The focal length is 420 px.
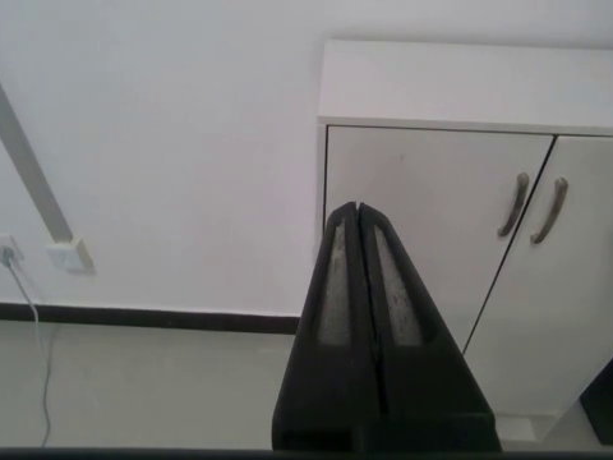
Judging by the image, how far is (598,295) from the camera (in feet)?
1.803

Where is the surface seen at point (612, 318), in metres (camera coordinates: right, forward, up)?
(0.439, 0.579, -0.128)

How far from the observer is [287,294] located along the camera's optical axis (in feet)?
3.179

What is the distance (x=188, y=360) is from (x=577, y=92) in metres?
0.921

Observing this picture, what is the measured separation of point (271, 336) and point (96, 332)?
17.06 inches

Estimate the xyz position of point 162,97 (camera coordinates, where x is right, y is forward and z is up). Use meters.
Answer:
(-0.230, 0.680, 0.212)

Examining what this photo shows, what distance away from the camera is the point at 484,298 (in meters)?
0.570

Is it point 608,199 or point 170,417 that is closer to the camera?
point 608,199

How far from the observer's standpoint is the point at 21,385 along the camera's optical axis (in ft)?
3.163

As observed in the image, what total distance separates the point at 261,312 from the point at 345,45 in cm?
64.9

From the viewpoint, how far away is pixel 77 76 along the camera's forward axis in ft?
2.183

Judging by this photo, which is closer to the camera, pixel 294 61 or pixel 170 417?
pixel 294 61

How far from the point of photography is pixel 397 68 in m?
0.508

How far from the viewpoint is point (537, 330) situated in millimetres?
605

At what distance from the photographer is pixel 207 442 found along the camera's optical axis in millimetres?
855

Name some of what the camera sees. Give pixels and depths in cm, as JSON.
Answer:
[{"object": "cabinet", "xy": [516, 88], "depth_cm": 46.6}]

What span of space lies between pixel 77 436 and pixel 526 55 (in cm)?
108.4

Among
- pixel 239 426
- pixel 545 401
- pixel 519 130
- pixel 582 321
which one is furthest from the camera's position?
pixel 239 426
